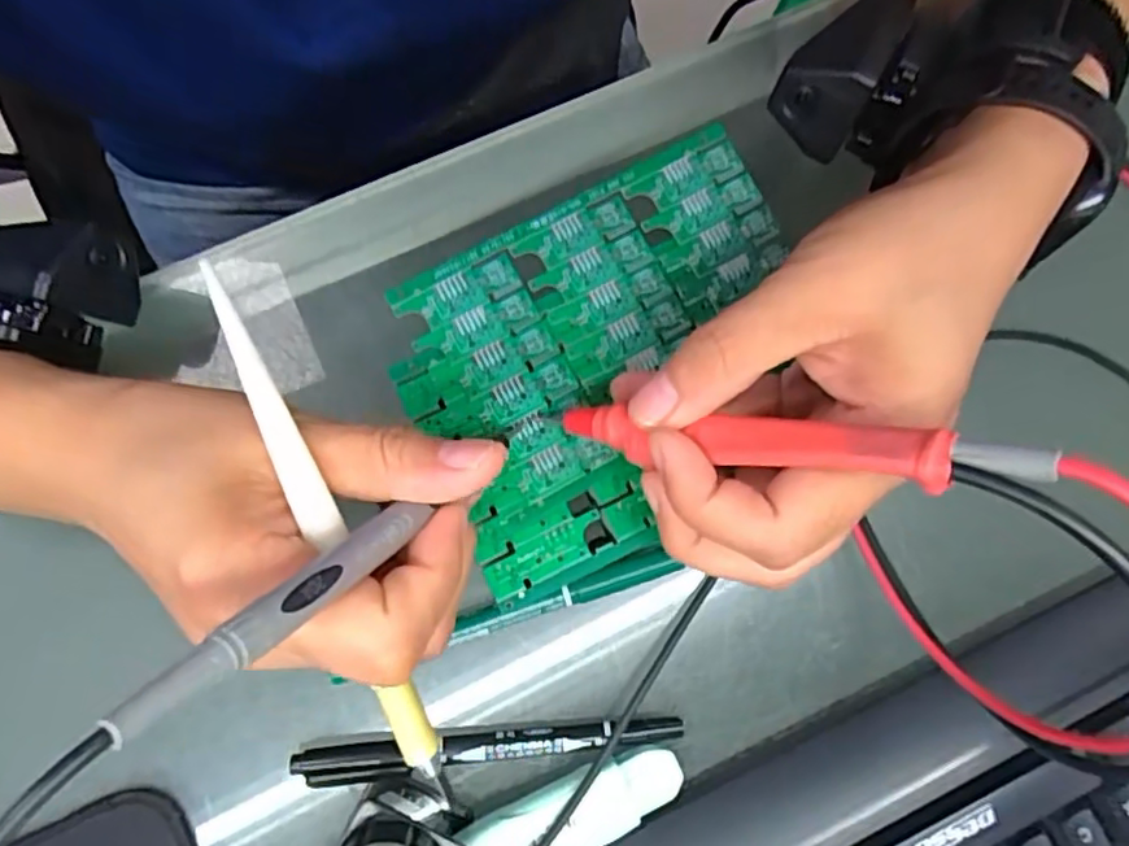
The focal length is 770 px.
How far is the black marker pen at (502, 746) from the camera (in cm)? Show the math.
Edge pixels: (290, 771), (680, 718)
Real size parallel to the image plane ≈ 14.4 cm
Size in the image = √((680 − 290)² + (771 − 718)²) = 394 px
Distance = focal length × real size / size in the image = 770 × 14.4 / 394 = 28.1 cm
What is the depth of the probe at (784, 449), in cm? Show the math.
Edge pixels: (564, 430), (1058, 466)
Real size parallel to the image plane ≈ 12.9 cm
Size in the image = √((1058 − 564)² + (466 − 430)²) = 495 px
Distance = focal length × real size / size in the image = 770 × 12.9 / 495 = 20.1 cm
